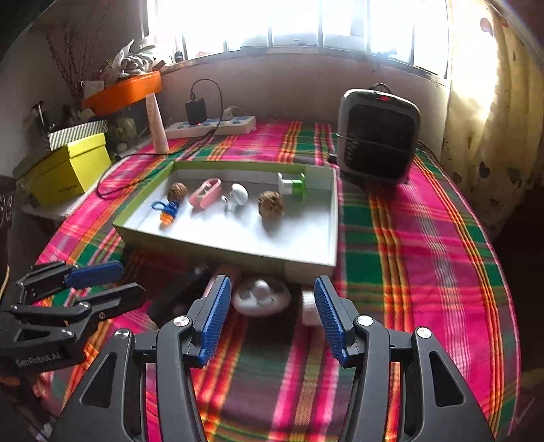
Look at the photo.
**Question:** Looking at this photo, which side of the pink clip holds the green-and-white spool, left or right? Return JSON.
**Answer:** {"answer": "right"}

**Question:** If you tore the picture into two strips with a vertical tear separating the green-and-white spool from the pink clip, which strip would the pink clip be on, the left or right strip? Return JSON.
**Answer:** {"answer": "left"}

